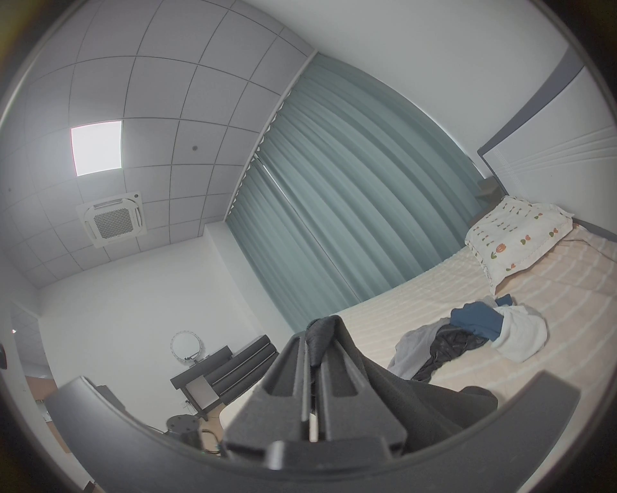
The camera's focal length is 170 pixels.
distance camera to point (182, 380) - 1.516 m
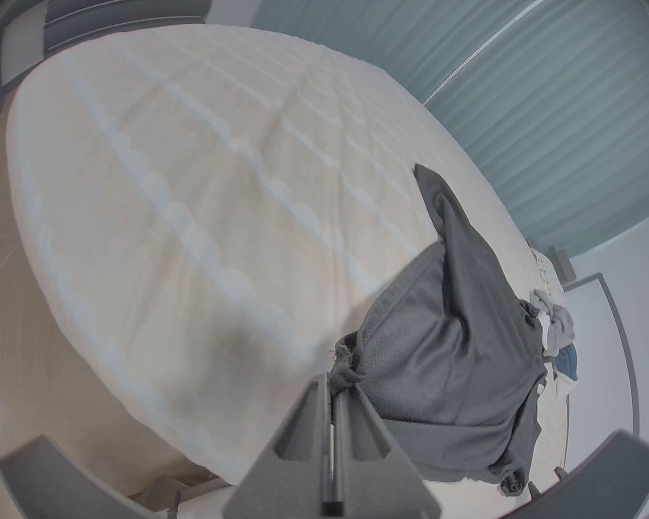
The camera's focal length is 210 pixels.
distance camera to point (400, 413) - 0.115 m
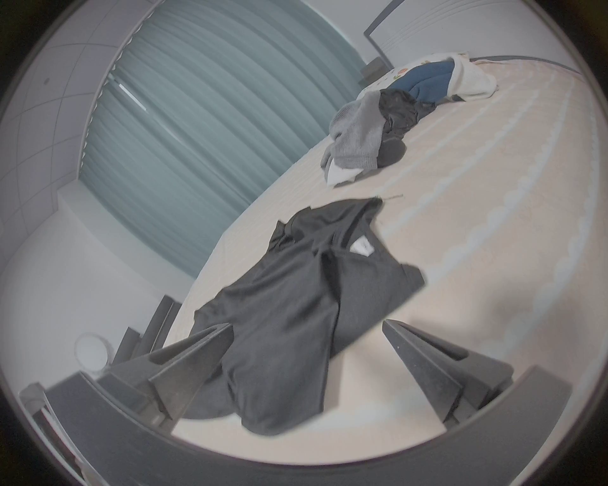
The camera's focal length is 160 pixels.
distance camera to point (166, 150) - 1.186 m
